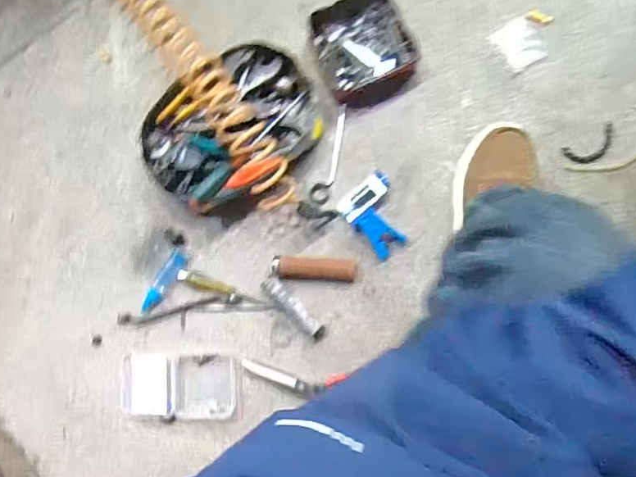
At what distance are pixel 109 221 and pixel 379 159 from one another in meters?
0.50

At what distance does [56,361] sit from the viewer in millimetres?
863

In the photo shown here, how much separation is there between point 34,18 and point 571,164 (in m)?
1.01

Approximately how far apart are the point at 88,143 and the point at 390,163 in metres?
0.56

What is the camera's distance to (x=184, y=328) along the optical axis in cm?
84.8

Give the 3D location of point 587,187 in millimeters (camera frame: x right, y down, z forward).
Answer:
(429, -82, 838)

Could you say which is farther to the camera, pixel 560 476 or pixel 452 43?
pixel 452 43

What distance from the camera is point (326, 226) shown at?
844 millimetres

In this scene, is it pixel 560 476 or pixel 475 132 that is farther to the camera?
pixel 475 132

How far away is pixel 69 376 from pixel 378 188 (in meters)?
0.64

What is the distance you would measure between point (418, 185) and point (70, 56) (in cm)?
69.8

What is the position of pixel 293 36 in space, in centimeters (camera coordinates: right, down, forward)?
(-4.4, -35.8, 87.5)

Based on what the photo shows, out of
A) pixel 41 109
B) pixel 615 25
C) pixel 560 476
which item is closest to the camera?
pixel 560 476

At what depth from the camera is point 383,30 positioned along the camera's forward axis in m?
0.85

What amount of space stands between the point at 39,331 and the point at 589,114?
39.86 inches

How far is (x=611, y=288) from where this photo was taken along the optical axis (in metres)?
0.25

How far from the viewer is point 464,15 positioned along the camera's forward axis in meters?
0.85

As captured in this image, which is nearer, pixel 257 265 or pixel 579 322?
pixel 579 322

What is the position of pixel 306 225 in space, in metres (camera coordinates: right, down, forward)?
(-0.022, -0.022, 0.857)

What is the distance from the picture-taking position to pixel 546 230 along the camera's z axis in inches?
13.13

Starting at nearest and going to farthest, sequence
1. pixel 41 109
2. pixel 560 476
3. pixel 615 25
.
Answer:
1. pixel 560 476
2. pixel 615 25
3. pixel 41 109

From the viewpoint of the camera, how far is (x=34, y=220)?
0.89 meters

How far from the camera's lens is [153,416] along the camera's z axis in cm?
83.4
